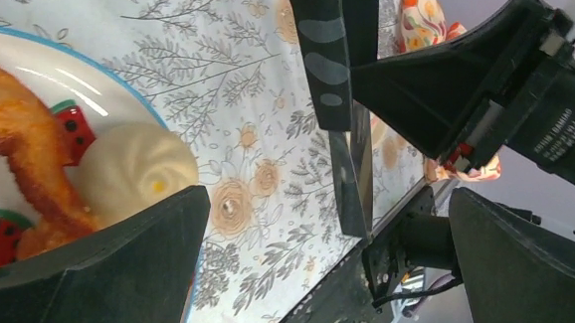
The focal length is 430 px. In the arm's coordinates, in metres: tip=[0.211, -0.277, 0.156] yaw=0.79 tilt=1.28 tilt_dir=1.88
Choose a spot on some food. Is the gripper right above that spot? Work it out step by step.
Food: pixel (138, 166)
Spot straight below the gripper: (100, 195)
Gap right in the image ≈ -0.008 m (measured parallel to the ground, though from here the point appears right of the landing spot)
Gap up in the image ≈ 0.013 m
Image right, in the arm's axes = (cos(yaw), sin(yaw)) = (cos(0.79), sin(0.79)) = (0.704, 0.710)
Image up, in the arm's axes = (-sin(yaw), cos(yaw)) = (-0.710, 0.704)
Move = gap right × image right + gap up × image up = -0.008 × (0.704, 0.710) + 0.013 × (-0.710, 0.704) = (-0.015, 0.003) m
Goal = tip + move = (0.211, -0.277) + (-0.015, 0.003) = (0.196, -0.274) m
Distance to move = √((-0.015)² + 0.003²) = 0.015 m
Lined up (within 0.02 m)? 0.015 < 0.02, so yes
